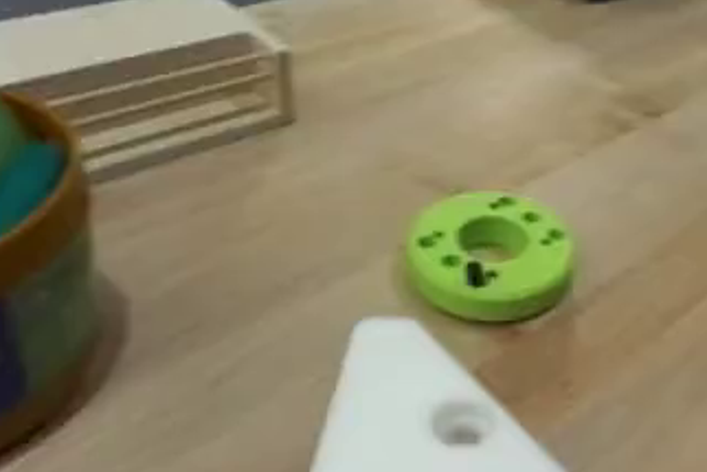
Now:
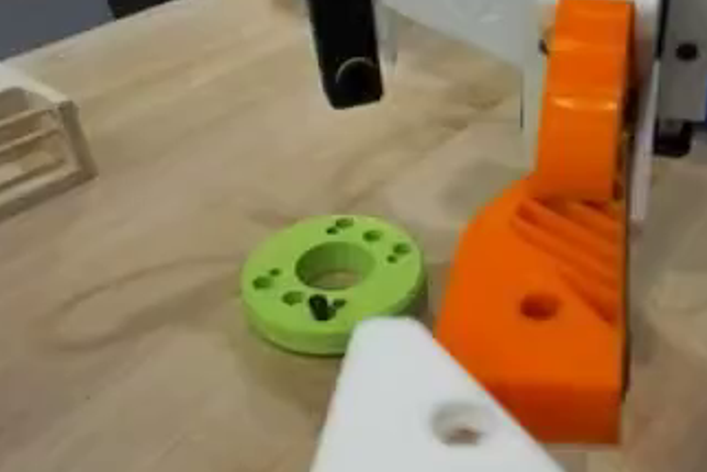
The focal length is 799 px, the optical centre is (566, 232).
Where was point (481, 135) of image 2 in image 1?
[644, 141]
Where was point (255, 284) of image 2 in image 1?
[420, 242]
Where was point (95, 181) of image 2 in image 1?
[293, 126]
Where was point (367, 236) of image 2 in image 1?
[526, 216]
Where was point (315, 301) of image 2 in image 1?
[471, 268]
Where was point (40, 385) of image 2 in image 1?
[225, 296]
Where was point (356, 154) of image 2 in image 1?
[524, 140]
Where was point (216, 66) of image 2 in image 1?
[409, 41]
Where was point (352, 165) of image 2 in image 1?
[519, 150]
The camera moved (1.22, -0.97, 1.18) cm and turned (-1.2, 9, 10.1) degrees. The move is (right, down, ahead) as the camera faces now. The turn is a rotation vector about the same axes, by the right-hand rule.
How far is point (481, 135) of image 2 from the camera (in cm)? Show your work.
In image 1: (644, 141)
Lens distortion: small
Without the rotation = (644, 141) rotated by (1.2, -9, -10.1) degrees = (500, 123)
Disparity in x = 500 − 481 = 19 px
Pixels from centre = 500 − 566 = -66 px
Depth = (focal length × move right − pixels from centre × move ahead) ÷ disparity = (799 × 1.22 − (-66) × 1.18) ÷ 19 = (974.78 − (-77.88)) ÷ 19 = 1052.66 ÷ 19 = 55.4 cm
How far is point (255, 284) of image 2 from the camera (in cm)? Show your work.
In image 1: (420, 242)
Lens distortion: small
Without the rotation = (420, 242) rotated by (1.2, -9, -10.1) degrees = (289, 263)
Disparity in x = 289 − 255 = 34 px
Pixels from centre = 289 − 566 = -277 px
Depth = (focal length × move right − pixels from centre × move ahead) ÷ disparity = (799 × 1.22 − (-277) × 1.18) ÷ 34 = (974.78 − (-326.86)) ÷ 34 = 1301.64 ÷ 34 = 38.3 cm
